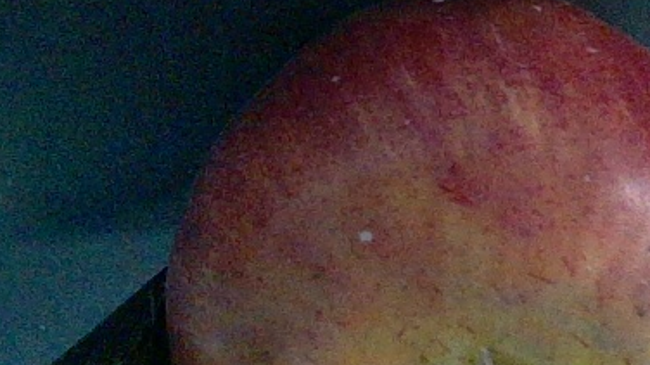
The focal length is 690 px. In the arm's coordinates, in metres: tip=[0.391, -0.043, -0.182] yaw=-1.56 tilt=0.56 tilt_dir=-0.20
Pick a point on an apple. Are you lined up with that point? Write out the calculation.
Apple: pixel (484, 229)
Where the gripper would land: (460, 285)
Gap right in the image ≈ -0.007 m (as if seen from straight overhead; perspective puts the point's pixel right of the landing spot)
Gap up in the image ≈ 0.013 m
Image right, in the arm's axes = (cos(yaw), sin(yaw)) = (cos(-1.56), sin(-1.56)) = (0.011, -1.000)
Image up, in the arm's axes = (-sin(yaw), cos(yaw)) = (1.000, 0.011)
Move = gap right × image right + gap up × image up = -0.007 × (0.011, -1.000) + 0.013 × (1.000, 0.011) = (0.013, 0.007) m
Goal = tip + move = (0.391, -0.043) + (0.013, 0.007) = (0.404, -0.036) m
Distance to move = √(0.013² + 0.007²) = 0.015 m
Lined up (within 0.02 m)? 0.015 < 0.02, so yes
